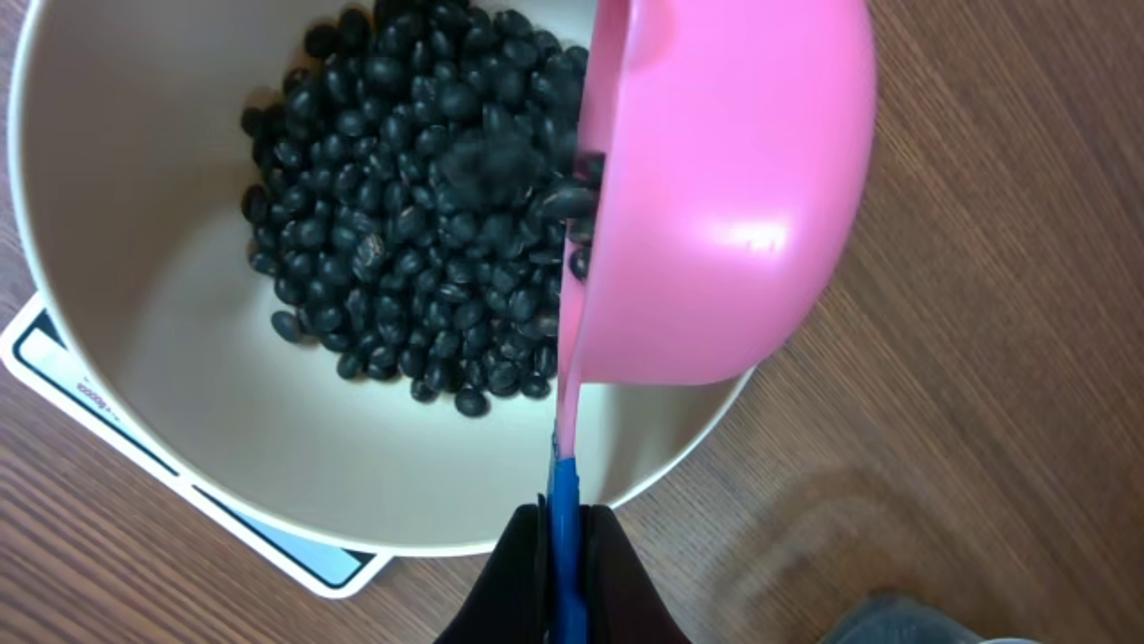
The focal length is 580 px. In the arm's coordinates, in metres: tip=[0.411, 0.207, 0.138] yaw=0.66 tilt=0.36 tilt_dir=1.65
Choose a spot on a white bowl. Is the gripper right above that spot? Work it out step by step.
White bowl: pixel (363, 467)
Going straight down, the gripper lands at: (507, 390)
Error right in the image: about -0.043 m
Error up in the image: about -0.012 m
Image right, in the arm's axes = (cos(yaw), sin(yaw)) = (cos(0.66), sin(0.66)) = (0.790, 0.613)
Image up, in the arm's axes = (-sin(yaw), cos(yaw)) = (-0.613, 0.790)
Move = error right * image right + error up * image up = -0.043 * (0.790, 0.613) + (-0.012) * (-0.613, 0.790) = (-0.027, -0.036) m
Goal = tip + move = (0.411, 0.207) + (-0.027, -0.036) = (0.384, 0.171) m
Distance to move = sqrt((-0.027)^2 + (-0.036)^2) = 0.045 m
Lined up (within 0.02 m)? 0.045 >= 0.02, so no
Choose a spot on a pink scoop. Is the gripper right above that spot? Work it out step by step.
Pink scoop: pixel (733, 88)
Going straight down, the gripper lands at: (507, 390)
Error right in the image: about 0.021 m
Error up in the image: about 0.068 m
Image right, in the arm's axes = (cos(yaw), sin(yaw)) = (cos(0.66), sin(0.66)) = (0.790, 0.613)
Image up, in the arm's axes = (-sin(yaw), cos(yaw)) = (-0.613, 0.790)
Move = error right * image right + error up * image up = 0.021 * (0.790, 0.613) + 0.068 * (-0.613, 0.790) = (-0.025, 0.067) m
Goal = tip + move = (0.411, 0.207) + (-0.025, 0.067) = (0.386, 0.274) m
Distance to move = sqrt((-0.025)^2 + 0.067^2) = 0.072 m
Lined up (within 0.02 m)? 0.072 >= 0.02, so no
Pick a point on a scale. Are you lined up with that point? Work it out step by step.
Scale: pixel (331, 569)
Going straight down, the gripper lands at: (507, 390)
Error right in the image: about -0.066 m
Error up in the image: about -0.077 m
Image right, in the arm's axes = (cos(yaw), sin(yaw)) = (cos(0.66), sin(0.66)) = (0.790, 0.613)
Image up, in the arm's axes = (-sin(yaw), cos(yaw)) = (-0.613, 0.790)
Move = error right * image right + error up * image up = -0.066 * (0.790, 0.613) + (-0.077) * (-0.613, 0.790) = (-0.005, -0.101) m
Goal = tip + move = (0.411, 0.207) + (-0.005, -0.101) = (0.406, 0.106) m
Distance to move = sqrt((-0.005)^2 + (-0.101)^2) = 0.101 m
Lined up (within 0.02 m)? 0.101 >= 0.02, so no
